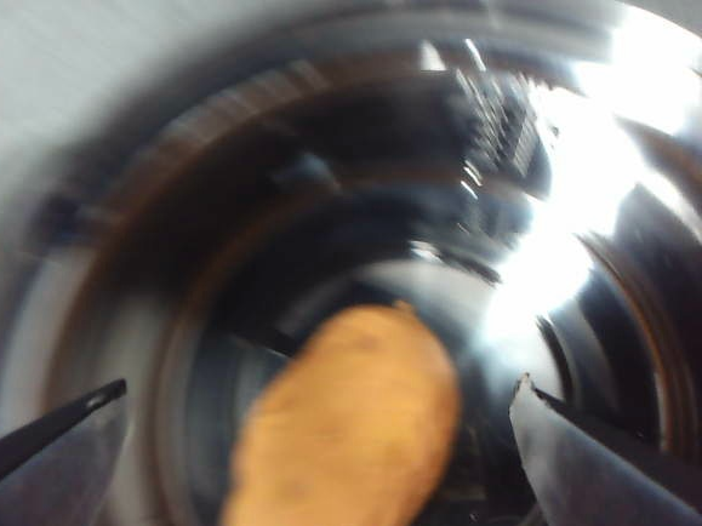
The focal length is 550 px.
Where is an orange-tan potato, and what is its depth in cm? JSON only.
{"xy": [343, 438], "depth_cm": 15.2}
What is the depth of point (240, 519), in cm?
15.9
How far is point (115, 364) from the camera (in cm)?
19.3
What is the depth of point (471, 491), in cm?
18.5
